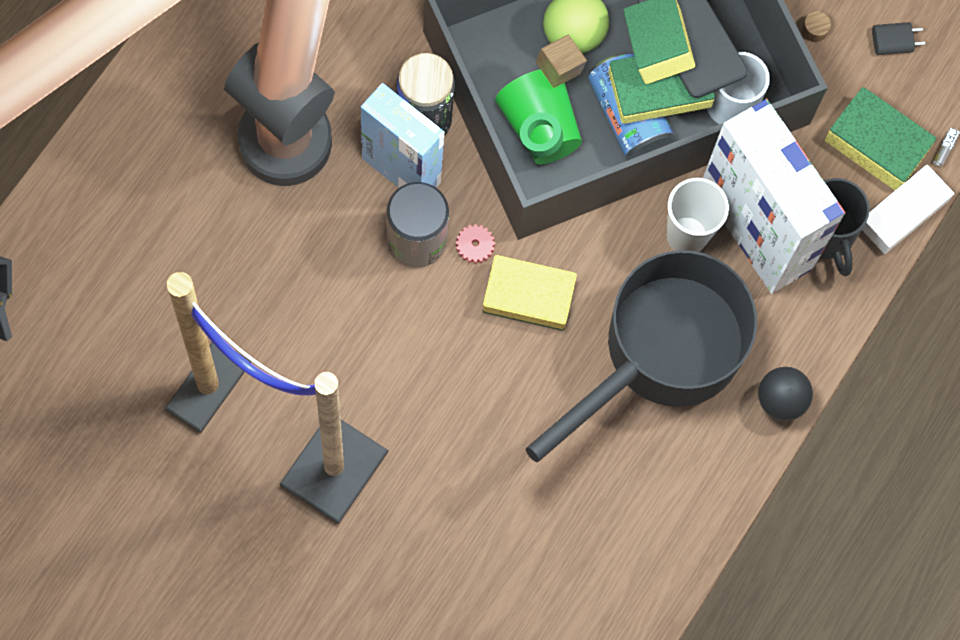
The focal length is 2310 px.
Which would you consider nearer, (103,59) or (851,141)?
(851,141)

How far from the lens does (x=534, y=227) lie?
9.222ft

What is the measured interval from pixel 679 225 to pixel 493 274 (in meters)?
0.233

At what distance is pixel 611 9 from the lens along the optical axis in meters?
2.923

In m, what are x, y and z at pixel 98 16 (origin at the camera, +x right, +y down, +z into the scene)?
(-0.380, -0.302, 2.297)

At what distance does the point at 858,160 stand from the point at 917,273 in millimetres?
916

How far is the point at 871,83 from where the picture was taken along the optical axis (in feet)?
9.550

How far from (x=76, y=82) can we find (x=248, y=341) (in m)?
1.146

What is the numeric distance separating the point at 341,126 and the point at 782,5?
22.12 inches

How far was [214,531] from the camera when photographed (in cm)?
271.4

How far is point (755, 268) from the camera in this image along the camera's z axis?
2.829m

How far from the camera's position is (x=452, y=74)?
276.5cm

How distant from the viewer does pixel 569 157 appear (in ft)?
9.393

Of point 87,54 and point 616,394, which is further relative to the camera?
point 616,394

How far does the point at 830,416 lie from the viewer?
3667 mm

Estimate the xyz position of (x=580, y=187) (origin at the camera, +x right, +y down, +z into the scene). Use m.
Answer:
(0.119, -0.157, 2.736)

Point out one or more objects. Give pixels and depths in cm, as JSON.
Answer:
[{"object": "cube", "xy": [561, 61], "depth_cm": 276.5}, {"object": "sponge", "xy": [658, 39], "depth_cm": 275.9}]

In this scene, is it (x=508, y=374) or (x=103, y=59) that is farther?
(x=103, y=59)
